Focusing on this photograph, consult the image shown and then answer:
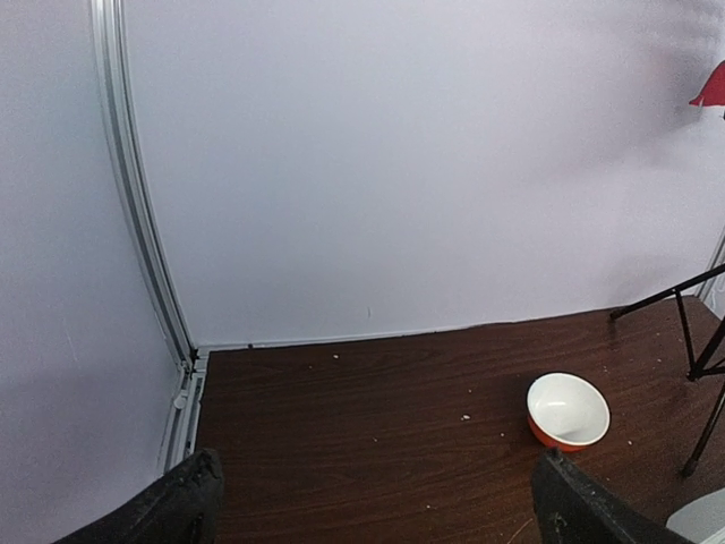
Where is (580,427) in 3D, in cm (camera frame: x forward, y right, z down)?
(43.2, 27.6, 19.2)

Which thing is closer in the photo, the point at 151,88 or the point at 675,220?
the point at 151,88

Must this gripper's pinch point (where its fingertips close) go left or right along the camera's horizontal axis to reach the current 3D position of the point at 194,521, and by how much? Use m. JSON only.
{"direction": "left", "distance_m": 0.047}

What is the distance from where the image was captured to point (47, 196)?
24.8 cm

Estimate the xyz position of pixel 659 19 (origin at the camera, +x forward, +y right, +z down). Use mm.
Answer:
(384, 455, -418)

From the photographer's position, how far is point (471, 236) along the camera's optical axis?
0.554m

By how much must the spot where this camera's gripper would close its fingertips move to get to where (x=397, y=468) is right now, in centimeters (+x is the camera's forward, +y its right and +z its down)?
(32.4, 2.7, 16.8)

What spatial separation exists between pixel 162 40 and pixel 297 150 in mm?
223

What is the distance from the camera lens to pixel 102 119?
1.100ft

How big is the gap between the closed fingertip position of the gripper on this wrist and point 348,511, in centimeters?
34.1

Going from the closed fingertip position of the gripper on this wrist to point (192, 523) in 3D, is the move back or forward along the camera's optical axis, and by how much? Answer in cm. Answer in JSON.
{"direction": "back", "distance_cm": 1.8}

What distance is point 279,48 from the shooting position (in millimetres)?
374

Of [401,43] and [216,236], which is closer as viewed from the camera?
[401,43]

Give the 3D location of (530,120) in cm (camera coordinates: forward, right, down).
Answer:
(46.7, 21.9, -22.6)

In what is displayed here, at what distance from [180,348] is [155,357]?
2.81 inches

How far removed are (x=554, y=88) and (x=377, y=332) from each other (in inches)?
18.37

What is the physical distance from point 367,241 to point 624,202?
462 mm

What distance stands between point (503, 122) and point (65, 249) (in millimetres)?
538

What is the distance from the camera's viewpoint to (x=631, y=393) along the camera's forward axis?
1.638 feet

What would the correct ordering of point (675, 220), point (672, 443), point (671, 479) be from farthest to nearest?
point (675, 220), point (672, 443), point (671, 479)

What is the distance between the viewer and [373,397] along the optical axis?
509 mm

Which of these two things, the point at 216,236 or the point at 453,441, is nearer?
the point at 453,441

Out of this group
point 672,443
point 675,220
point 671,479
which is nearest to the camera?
point 671,479

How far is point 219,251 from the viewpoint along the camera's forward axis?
19.69 inches

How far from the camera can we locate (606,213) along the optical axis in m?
0.571

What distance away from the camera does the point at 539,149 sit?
0.492m

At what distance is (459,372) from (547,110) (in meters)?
0.404
